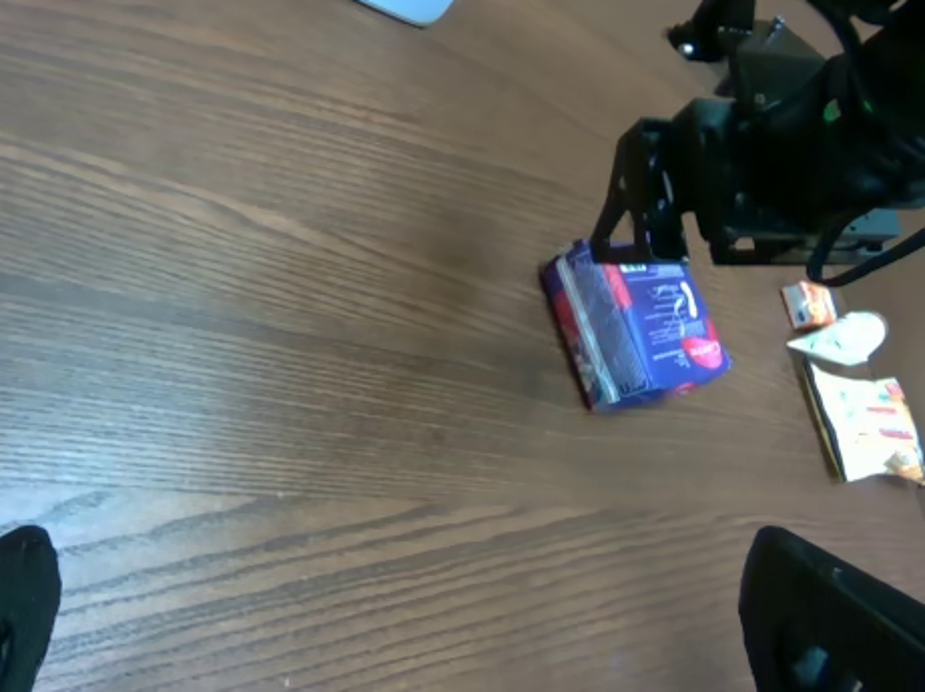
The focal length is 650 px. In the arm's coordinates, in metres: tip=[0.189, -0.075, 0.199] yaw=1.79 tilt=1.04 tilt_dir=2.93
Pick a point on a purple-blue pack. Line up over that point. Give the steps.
Purple-blue pack: pixel (637, 327)
Spot straight below the gripper: (64, 607)
Error right in the image ≈ 0.317 m
Error up in the image ≈ 0.186 m
Image right, in the arm's axes = (cos(yaw), sin(yaw)) = (cos(1.79), sin(1.79)) = (-0.217, 0.976)
Image up, in the arm's axes = (-sin(yaw), cos(yaw)) = (-0.976, -0.217)
Move = error right · image right + error up · image up = 0.317 · (-0.217, 0.976) + 0.186 · (-0.976, -0.217) = (-0.250, 0.269) m
New position = tip + move = (0.189, -0.075) + (-0.250, 0.269) = (-0.061, 0.194) m
Length of the move = √((-0.250)² + 0.269²) = 0.367 m
Lined up already (within 0.02 m)? 0.367 ≥ 0.02, so no
